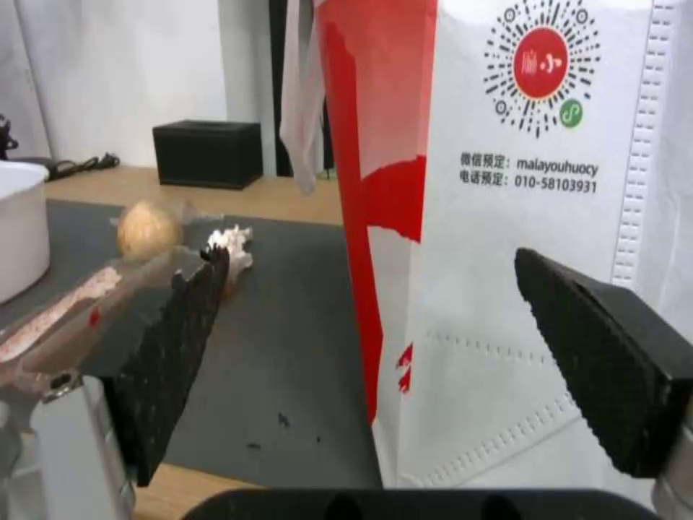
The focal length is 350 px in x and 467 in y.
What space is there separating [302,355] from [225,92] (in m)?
0.68

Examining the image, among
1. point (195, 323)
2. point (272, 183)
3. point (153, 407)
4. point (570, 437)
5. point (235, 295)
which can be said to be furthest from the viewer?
point (272, 183)

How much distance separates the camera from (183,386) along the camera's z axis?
9.4 cm

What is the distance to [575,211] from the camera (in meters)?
0.15

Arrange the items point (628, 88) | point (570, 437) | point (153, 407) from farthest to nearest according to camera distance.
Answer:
point (570, 437)
point (628, 88)
point (153, 407)

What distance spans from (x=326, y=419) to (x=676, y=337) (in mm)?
243

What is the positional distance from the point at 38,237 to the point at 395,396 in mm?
469

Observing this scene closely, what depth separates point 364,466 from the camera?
0.825ft

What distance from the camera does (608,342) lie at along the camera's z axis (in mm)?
82

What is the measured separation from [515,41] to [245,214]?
55.5 cm

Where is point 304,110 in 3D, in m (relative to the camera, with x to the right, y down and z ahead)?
(-0.031, -0.079, 0.248)

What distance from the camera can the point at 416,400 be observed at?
194 mm

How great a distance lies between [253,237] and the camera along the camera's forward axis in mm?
552

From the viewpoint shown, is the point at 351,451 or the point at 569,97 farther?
the point at 351,451

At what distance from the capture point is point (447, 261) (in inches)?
6.83

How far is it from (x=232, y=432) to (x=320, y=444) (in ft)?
0.23

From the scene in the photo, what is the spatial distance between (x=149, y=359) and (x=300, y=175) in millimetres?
203

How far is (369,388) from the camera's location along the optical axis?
239 millimetres

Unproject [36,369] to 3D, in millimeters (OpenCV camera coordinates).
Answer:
(-250, 65, 278)

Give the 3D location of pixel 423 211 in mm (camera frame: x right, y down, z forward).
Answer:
(37, -18, 173)

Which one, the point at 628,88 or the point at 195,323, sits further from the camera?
the point at 628,88

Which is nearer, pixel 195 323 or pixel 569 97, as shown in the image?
pixel 195 323

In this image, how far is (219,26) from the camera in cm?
80.6
